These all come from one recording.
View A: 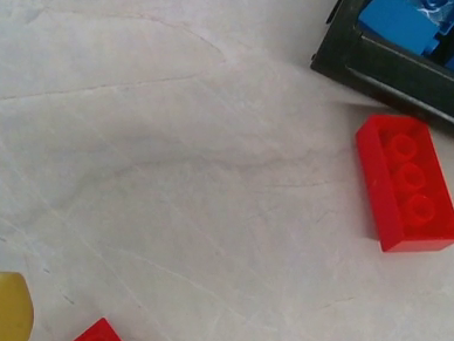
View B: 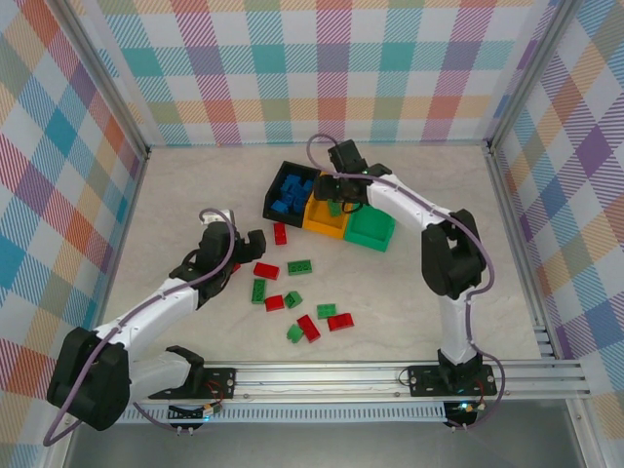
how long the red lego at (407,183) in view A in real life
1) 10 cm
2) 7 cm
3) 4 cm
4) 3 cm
2) 7 cm
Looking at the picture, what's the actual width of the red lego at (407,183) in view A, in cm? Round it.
4 cm
